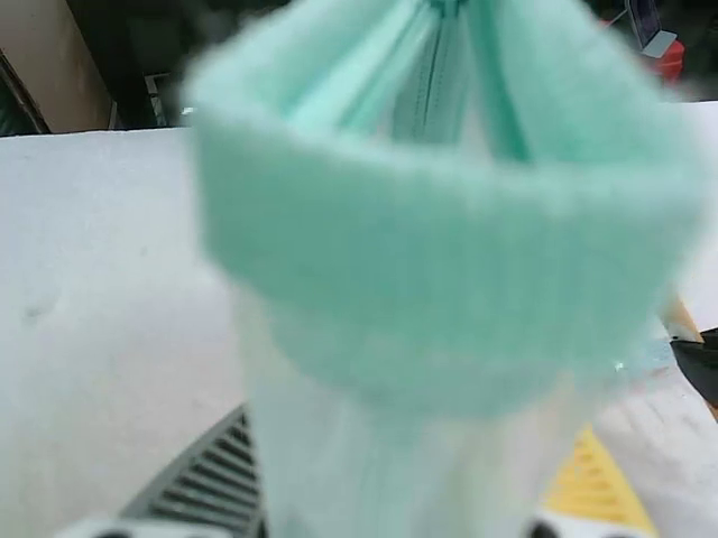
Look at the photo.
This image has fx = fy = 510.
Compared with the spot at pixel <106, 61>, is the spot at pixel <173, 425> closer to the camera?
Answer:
Yes.
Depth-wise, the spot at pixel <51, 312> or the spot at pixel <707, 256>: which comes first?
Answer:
The spot at pixel <51, 312>.
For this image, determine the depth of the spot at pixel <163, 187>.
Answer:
Roughly 39.7 cm.
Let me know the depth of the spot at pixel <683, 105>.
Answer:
Roughly 53.3 cm.
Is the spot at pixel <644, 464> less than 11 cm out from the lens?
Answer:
No.
